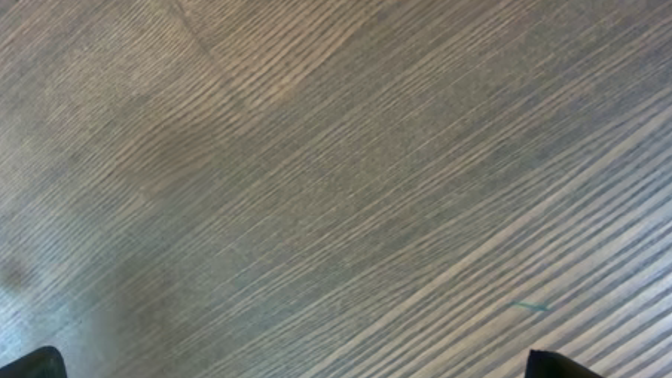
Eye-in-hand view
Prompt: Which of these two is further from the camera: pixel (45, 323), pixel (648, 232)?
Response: Pixel (45, 323)

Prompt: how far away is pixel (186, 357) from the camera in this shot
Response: 10.0 inches

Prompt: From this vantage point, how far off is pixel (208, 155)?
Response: 10.0 inches

